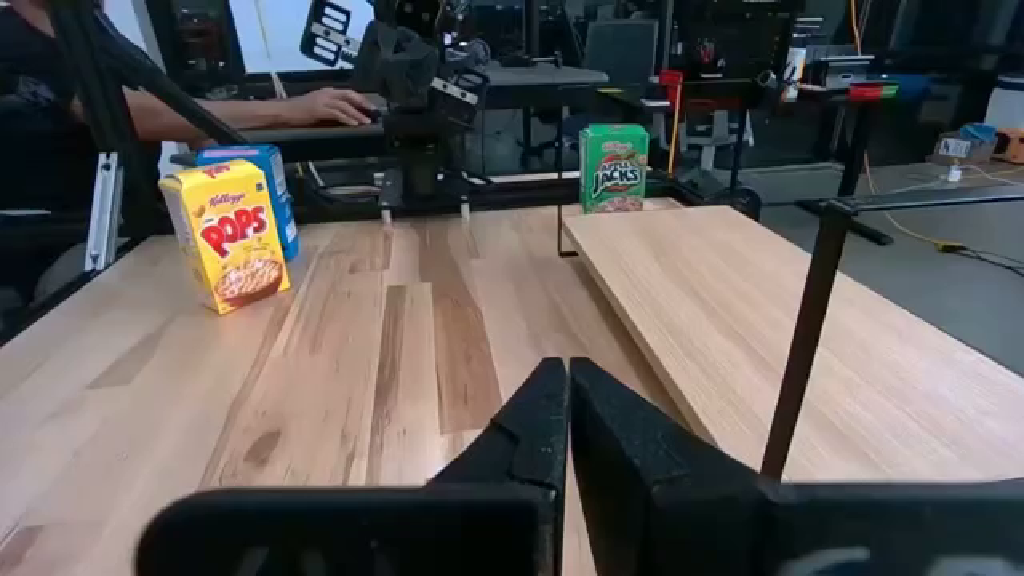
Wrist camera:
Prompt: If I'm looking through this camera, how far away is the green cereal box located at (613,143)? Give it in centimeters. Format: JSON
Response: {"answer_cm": 61.1}

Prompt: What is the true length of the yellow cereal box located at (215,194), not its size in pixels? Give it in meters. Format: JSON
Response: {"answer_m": 0.127}

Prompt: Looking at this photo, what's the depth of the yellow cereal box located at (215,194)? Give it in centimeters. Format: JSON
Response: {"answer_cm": 44.6}

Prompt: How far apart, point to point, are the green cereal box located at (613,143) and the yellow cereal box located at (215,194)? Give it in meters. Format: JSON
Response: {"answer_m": 0.418}

